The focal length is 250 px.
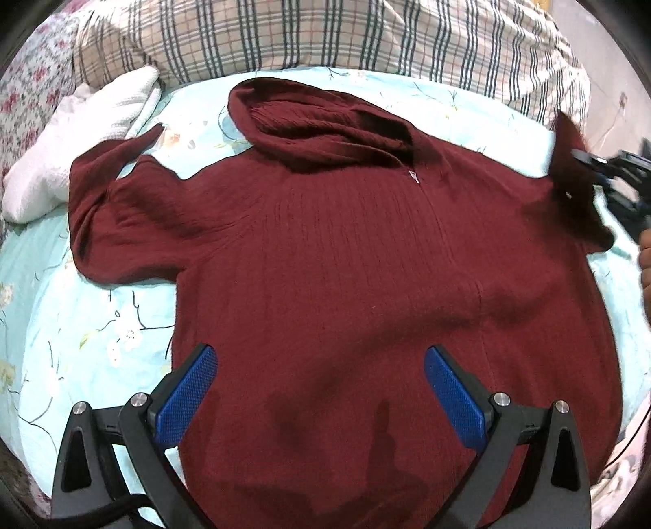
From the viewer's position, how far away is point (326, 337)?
0.548 ft

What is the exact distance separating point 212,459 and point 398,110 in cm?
50.0

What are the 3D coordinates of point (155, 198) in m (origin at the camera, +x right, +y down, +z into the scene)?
(-0.164, -0.076, 0.203)

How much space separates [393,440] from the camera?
0.14 metres

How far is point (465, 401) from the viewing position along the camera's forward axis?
0.07 metres

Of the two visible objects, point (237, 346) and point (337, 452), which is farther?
point (237, 346)

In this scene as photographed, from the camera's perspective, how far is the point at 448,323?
6.74 inches

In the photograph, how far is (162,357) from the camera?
0.520 ft

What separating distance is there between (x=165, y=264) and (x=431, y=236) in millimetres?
244

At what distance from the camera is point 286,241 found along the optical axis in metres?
0.21

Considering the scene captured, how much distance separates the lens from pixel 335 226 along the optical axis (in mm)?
220

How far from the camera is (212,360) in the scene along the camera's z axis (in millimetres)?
106

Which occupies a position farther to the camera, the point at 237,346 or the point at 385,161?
the point at 385,161

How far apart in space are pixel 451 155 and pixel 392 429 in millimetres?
336

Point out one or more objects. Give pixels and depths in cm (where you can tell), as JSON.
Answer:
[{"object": "dark red knitted sweater", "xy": [325, 252], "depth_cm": 20.5}, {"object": "checked blanket", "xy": [325, 36]}, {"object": "bed sheet", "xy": [81, 346]}, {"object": "hood", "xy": [321, 121], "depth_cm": 26.0}, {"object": "white towel", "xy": [81, 142]}, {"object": "flowered cloth", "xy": [29, 81]}]

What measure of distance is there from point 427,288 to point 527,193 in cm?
28.1

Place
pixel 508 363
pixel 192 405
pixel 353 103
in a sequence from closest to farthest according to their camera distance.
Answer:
pixel 192 405 < pixel 508 363 < pixel 353 103

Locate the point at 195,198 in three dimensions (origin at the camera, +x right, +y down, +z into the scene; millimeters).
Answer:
(-128, -79, 228)
